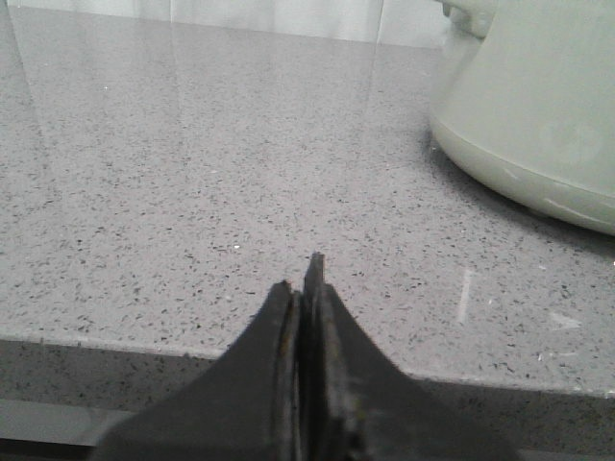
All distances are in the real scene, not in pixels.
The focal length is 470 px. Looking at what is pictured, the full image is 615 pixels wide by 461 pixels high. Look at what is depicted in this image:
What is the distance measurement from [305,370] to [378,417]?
0.164 ft

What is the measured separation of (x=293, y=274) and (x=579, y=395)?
0.125 meters

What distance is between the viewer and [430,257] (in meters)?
0.246

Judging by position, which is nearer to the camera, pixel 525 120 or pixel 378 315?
pixel 378 315

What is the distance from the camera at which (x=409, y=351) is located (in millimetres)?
188

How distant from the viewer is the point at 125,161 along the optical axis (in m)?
0.312

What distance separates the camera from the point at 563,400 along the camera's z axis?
0.179m

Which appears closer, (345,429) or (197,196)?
(345,429)

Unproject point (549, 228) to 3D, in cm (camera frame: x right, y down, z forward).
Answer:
(14.3, 1.1, 28.3)

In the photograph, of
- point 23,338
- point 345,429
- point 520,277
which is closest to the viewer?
point 345,429

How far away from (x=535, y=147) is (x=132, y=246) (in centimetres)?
21.7

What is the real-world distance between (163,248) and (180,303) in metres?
0.042

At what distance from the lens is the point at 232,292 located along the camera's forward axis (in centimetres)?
21.0

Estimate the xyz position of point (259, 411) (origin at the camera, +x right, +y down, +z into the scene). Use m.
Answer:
(-0.006, 0.027, 0.062)

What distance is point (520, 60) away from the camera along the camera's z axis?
0.254m

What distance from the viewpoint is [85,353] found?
0.179 meters

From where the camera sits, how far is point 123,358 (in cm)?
18.0

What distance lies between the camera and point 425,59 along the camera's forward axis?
26.16 inches

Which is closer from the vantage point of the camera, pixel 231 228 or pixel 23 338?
pixel 23 338

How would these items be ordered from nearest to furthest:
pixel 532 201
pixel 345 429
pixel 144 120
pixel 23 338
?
pixel 345 429 < pixel 23 338 < pixel 532 201 < pixel 144 120

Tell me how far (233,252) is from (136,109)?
0.728 ft

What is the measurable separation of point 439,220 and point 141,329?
0.176 m

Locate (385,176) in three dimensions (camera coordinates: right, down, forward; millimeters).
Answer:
(54, -23, 328)
